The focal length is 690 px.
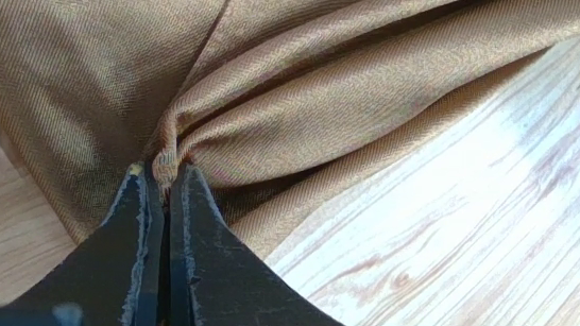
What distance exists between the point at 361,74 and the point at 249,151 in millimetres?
33

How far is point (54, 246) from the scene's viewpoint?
0.146m

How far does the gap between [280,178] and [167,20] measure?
0.051 m

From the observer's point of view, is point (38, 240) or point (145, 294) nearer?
point (145, 294)

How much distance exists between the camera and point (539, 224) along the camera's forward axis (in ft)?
0.798

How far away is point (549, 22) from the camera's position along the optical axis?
0.644 feet

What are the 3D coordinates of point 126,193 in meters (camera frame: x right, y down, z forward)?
(-0.030, 0.006, 0.123)

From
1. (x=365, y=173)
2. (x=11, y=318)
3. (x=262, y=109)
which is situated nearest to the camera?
(x=11, y=318)

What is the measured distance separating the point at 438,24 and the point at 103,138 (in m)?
0.092

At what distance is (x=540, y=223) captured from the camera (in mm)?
243

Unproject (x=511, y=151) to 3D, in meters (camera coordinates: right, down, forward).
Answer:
(0.067, -0.004, 0.228)

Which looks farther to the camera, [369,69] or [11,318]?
[369,69]

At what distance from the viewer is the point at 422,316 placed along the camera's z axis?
218 mm

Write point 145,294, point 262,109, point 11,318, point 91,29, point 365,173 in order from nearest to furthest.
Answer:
point 11,318, point 145,294, point 91,29, point 262,109, point 365,173

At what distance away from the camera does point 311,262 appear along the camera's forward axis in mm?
190

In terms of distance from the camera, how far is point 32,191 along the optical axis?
14.0cm

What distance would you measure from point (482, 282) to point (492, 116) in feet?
0.173

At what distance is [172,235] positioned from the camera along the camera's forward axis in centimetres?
10.4

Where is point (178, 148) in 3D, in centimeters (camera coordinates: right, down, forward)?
(-2.5, -0.3, 15.0)

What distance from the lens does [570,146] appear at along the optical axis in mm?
245

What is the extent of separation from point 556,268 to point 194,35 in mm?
161

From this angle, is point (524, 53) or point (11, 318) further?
point (524, 53)

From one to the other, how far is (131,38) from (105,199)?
0.035 m
